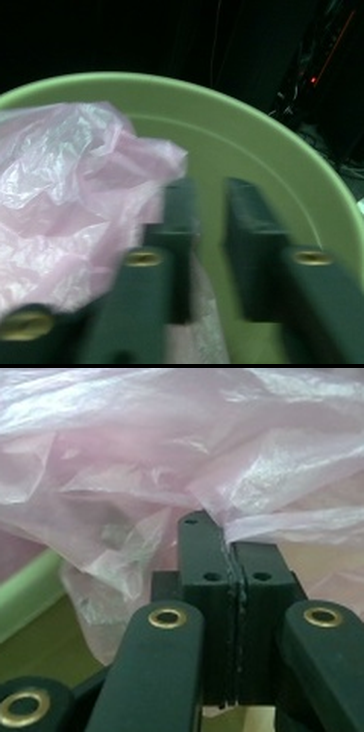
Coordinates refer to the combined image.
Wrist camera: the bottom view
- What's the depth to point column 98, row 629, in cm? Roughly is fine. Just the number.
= 12
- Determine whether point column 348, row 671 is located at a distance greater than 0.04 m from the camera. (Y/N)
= Y
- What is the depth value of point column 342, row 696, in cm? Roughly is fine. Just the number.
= 6
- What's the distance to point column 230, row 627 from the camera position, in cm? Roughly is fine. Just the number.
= 9
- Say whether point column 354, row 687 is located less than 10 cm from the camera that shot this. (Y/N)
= Y
